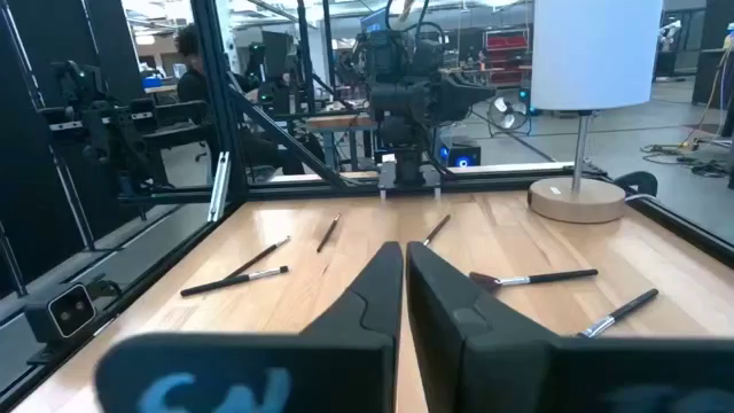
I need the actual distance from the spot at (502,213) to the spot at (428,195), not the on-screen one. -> 6.3 inches
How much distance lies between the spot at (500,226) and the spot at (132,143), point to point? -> 26.6 inches
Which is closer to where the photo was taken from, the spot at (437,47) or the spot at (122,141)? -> the spot at (437,47)
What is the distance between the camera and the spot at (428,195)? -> 29.4 inches
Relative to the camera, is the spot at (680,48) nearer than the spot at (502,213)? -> nope
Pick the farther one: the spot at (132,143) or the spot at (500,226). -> the spot at (132,143)
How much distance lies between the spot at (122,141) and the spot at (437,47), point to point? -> 23.9 inches
